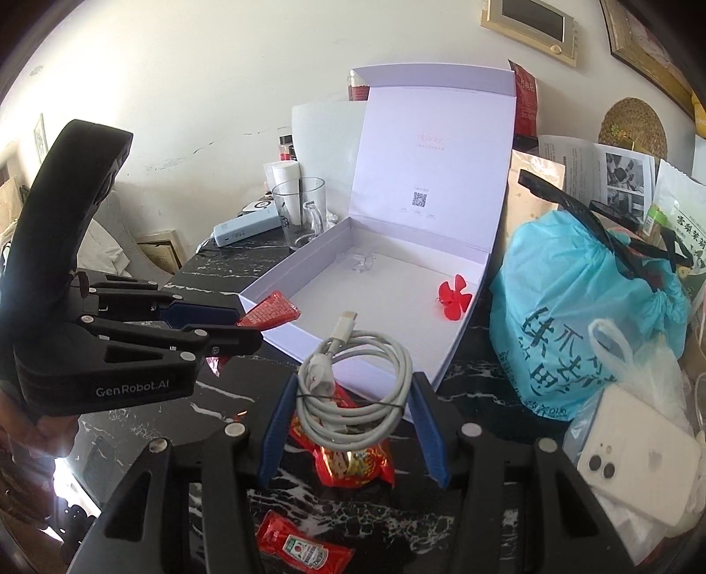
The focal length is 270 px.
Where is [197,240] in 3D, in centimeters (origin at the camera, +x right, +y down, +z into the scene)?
(-57.5, -24.4, 87.7)

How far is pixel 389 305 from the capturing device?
0.337m

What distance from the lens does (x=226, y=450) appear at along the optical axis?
63 mm

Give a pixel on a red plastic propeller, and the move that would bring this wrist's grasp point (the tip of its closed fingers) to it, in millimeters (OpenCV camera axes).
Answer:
(452, 300), offset (119, -43, 176)

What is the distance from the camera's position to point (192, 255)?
93.4cm

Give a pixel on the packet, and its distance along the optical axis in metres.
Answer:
[269, 311], 0.178 metres

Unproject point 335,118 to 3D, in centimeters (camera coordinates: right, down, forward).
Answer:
(-2.6, -31.2, 37.6)

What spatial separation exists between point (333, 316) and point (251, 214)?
0.358 meters

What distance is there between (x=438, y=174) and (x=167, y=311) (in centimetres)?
34.2

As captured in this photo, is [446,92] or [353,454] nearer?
[353,454]

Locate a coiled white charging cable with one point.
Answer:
(353, 410)

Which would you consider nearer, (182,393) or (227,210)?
(182,393)

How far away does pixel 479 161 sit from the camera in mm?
283

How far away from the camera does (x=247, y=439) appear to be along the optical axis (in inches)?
2.78

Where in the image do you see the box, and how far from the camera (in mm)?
(412, 316), 320 mm

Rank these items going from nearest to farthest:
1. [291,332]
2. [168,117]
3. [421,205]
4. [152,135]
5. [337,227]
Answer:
[291,332], [421,205], [337,227], [168,117], [152,135]

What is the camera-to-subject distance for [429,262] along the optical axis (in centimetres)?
37.6

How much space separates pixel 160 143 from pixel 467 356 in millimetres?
1050

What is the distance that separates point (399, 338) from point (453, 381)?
0.256ft

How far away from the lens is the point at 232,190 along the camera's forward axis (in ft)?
2.345

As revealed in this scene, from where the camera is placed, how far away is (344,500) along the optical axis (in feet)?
0.585
